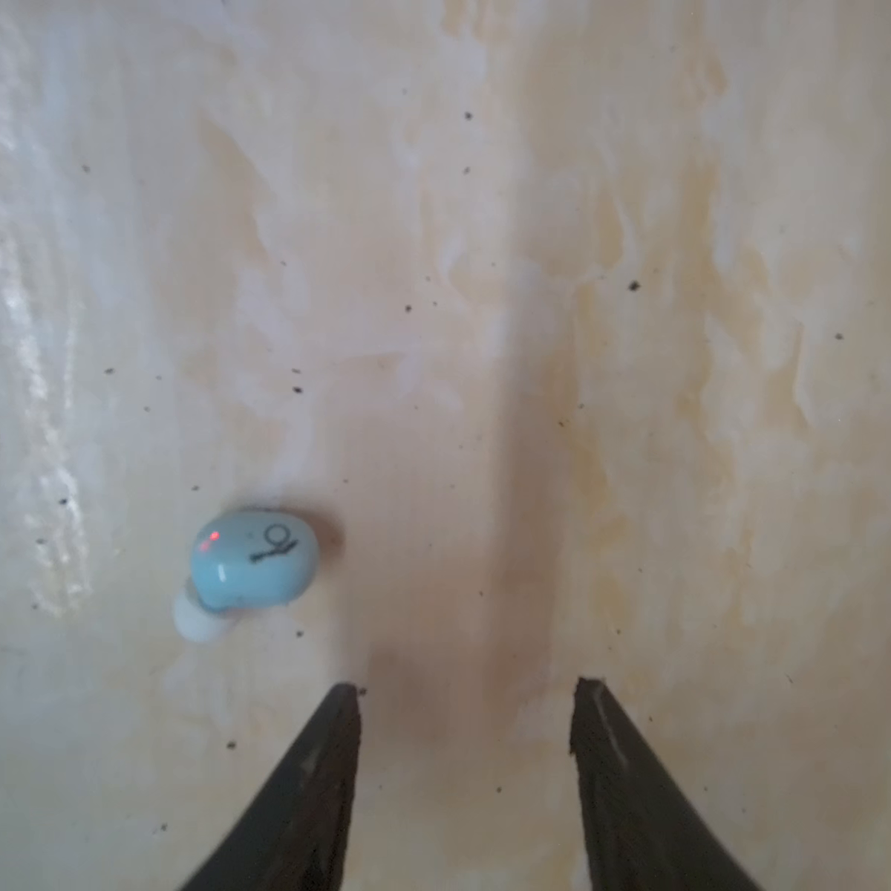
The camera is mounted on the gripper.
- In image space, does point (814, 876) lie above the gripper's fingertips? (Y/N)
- N.
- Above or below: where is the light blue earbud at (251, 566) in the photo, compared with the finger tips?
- Above.
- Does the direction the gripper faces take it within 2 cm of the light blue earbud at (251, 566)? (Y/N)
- N.
